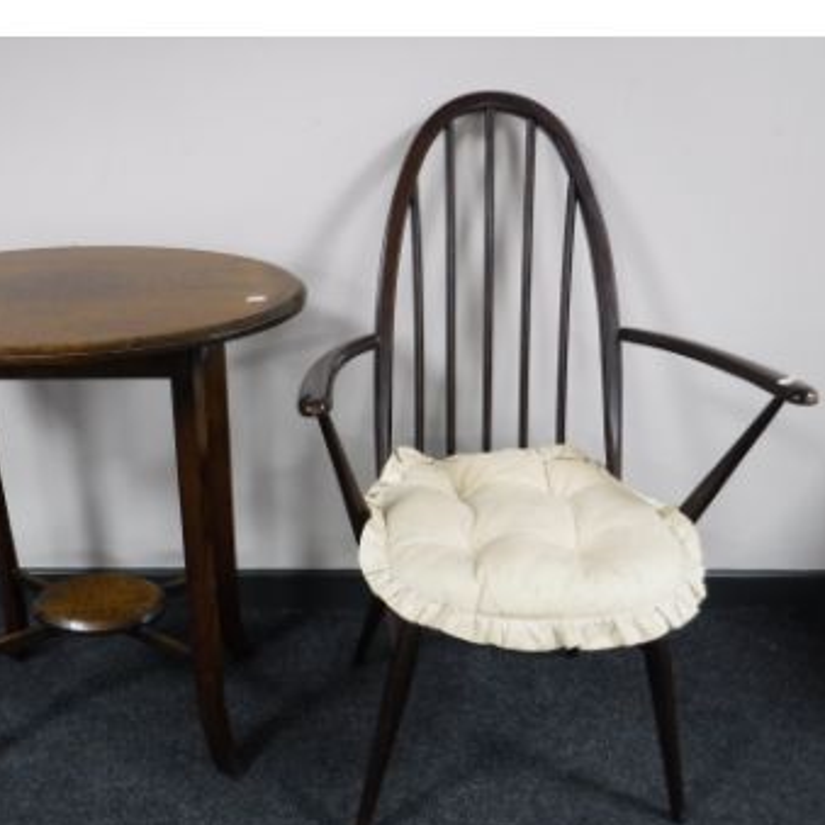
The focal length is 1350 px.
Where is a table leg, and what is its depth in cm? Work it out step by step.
Location: (203, 553)
Edge pixels: (188, 354), (227, 772)
Size in the image = √((227 - 188)² + (772 - 354)²) = 420 px
Real size ≈ 55.9 cm
Distance from the camera = focal length × real size / size in the image = 1350 × 55.9 / 420 = 179.7 cm
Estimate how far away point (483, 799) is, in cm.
193.4
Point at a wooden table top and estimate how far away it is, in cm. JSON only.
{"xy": [54, 305], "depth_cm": 173.1}
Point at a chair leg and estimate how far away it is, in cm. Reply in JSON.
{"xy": [388, 724], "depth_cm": 177.2}
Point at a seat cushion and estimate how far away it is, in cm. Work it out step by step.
Location: (529, 551)
Edge pixels: (366, 526), (702, 580)
Size in the image = √((702 - 366)² + (580 - 526)²) = 340 px
Real size ≈ 43.1 cm
Distance from the camera = focal length × real size / size in the image = 1350 × 43.1 / 340 = 171.1 cm
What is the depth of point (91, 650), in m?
2.297
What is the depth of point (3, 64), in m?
2.025
